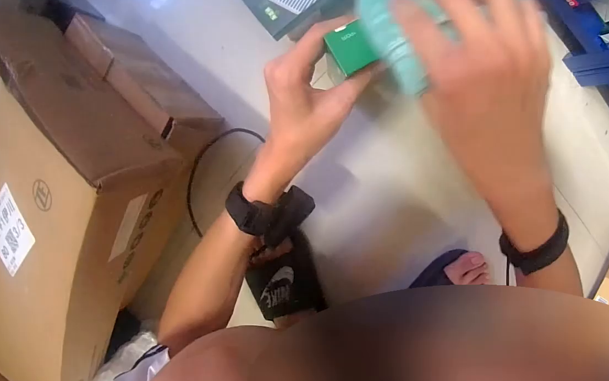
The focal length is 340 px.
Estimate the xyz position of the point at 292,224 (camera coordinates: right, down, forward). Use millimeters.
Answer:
(-14, 37, 381)

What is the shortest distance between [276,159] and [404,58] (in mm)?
156

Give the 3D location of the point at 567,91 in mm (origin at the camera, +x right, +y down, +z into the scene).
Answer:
(464, -181, 456)

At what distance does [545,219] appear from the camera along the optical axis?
0.215 m

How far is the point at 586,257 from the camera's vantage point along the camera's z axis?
1.651 feet

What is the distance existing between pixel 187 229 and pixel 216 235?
0.217 m

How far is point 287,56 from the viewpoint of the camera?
0.261 m

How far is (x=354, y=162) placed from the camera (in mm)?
529

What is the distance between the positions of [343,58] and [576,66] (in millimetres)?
491

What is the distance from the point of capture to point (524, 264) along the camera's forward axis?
0.237 metres

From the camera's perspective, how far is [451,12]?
0.170m

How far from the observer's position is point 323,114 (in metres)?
0.291

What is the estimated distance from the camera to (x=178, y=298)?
0.345 metres

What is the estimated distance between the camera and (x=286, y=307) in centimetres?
50.4

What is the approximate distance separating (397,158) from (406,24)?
345 millimetres

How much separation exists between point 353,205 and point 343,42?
0.320m

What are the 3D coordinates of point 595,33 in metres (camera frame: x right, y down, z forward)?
(0.443, -0.254, 0.343)
